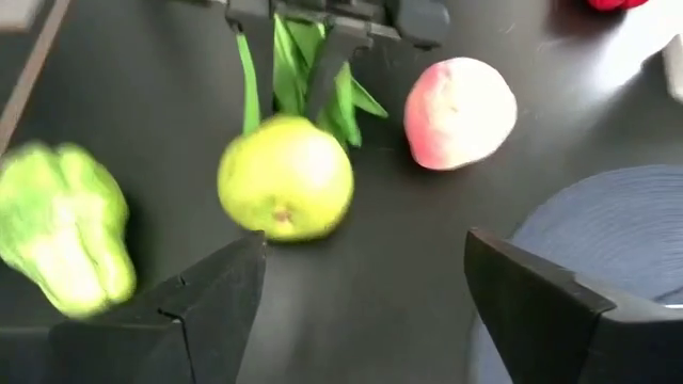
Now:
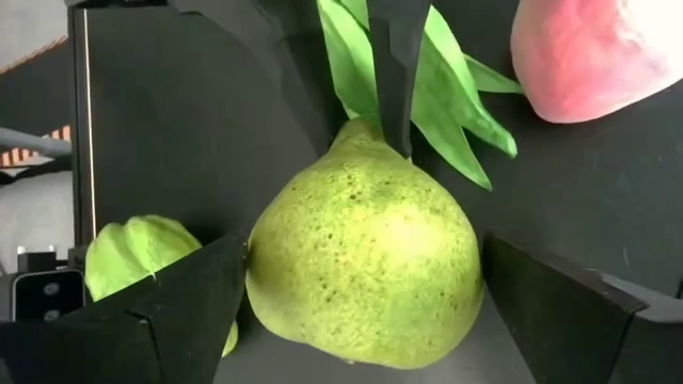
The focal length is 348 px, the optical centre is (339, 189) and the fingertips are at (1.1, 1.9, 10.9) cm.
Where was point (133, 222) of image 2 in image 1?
[68, 144]
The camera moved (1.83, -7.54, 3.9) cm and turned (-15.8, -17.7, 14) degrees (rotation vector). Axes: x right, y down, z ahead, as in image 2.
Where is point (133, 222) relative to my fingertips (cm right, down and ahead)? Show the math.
Same point in image 1: (68, 144)
Lens distortion: small
With the camera's turn undone = (68, 144) rotated by (15.8, 17.7, -14) degrees = (190, 106)
Disparity in y = 106 - 222 = -116 px
Pixels from centre = 106 - 189 = -83 px
Depth = (focal length * move down - pixels from centre * move ahead) / disparity = (348 * (-7.54) - (-83) * 3.9) / (-116) = (-2623.92 - (-323.7)) / (-116) = -2300.22 / (-116) = 19.8 cm
Right of the camera = (x - centre x) * depth / focal length = (133 - 339) * 19.8 / 348 = -11.7 cm
Down from the camera = (y - centre y) * depth / focal length = (222 - 189) * 19.8 / 348 = 1.9 cm
Offset = (right, down, depth) - fingertips = (-11.7, 1.9, 19.8) - (1.1, 1.9, 10.9) = (-12.8, 0.0, 8.9) cm
Between the fingers? no
